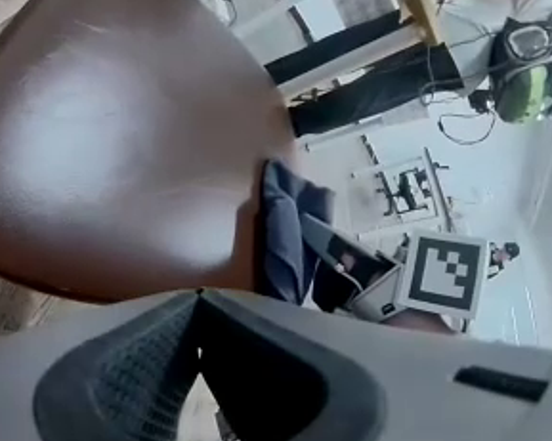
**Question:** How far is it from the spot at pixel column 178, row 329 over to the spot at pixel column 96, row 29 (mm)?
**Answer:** Looks like 207 millimeters.

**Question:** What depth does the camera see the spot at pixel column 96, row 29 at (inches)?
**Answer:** The spot at pixel column 96, row 29 sits about 5.9 inches away.

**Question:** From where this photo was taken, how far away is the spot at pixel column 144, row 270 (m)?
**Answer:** It's about 0.172 meters away.

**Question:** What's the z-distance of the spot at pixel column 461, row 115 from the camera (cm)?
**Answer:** I'd estimate 347.1 centimeters.

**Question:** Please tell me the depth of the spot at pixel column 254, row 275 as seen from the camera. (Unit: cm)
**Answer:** Somewhere near 27.7 centimeters.

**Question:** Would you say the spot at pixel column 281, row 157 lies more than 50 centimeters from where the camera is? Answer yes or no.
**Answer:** no

